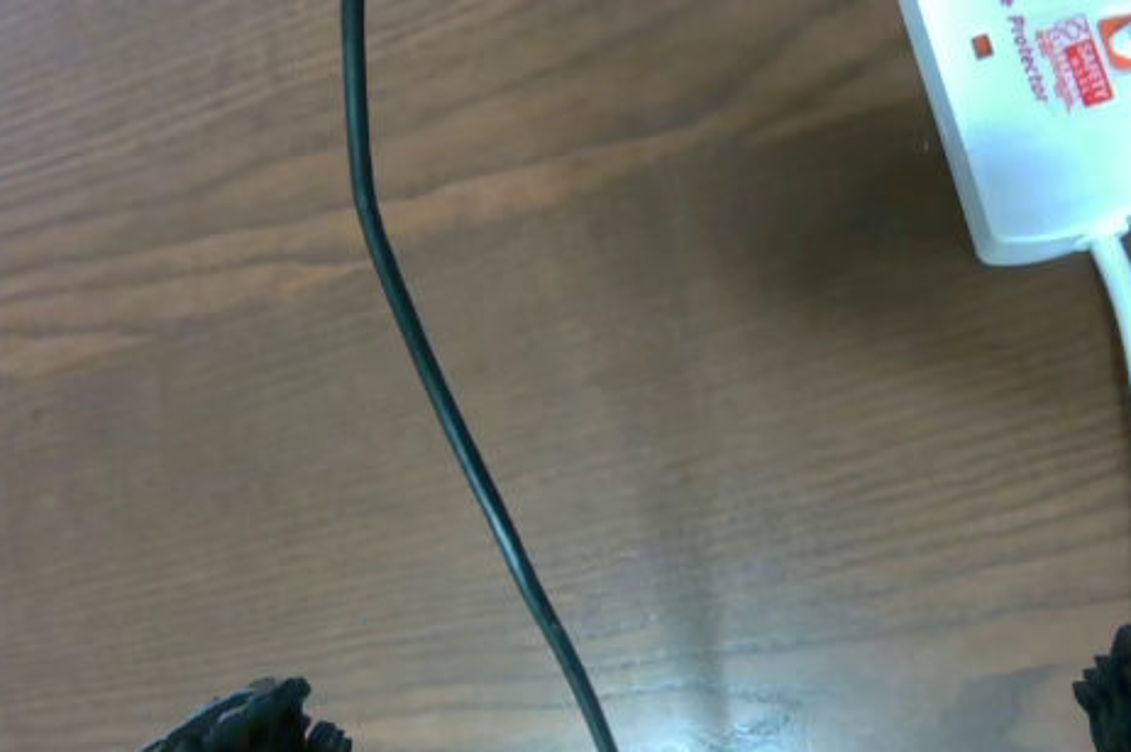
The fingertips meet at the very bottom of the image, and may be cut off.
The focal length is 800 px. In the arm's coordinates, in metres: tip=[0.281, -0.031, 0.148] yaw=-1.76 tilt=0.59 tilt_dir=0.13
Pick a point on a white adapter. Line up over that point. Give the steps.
White adapter: at (1078, 135)
Where the gripper would land: (776, 610)
Offset right in the picture ≈ 0.086 m
Offset up in the picture ≈ 0.132 m
Picture right, in the arm's axes = (cos(yaw), sin(yaw)) = (cos(-1.76), sin(-1.76)) = (-0.188, -0.982)
Picture up, in the arm's axes = (-sin(yaw), cos(yaw)) = (0.982, -0.188)
Move = offset right · picture right + offset up · picture up = 0.086 · (-0.188, -0.982) + 0.132 · (0.982, -0.188) = (0.113, -0.109) m
Goal = tip + move = (0.281, -0.031) + (0.113, -0.109) = (0.394, -0.140) m
Length of the move = √(0.113² + (-0.109)²) = 0.157 m
Already lined up (within 0.02 m)? 0.157 ≥ 0.02, so no
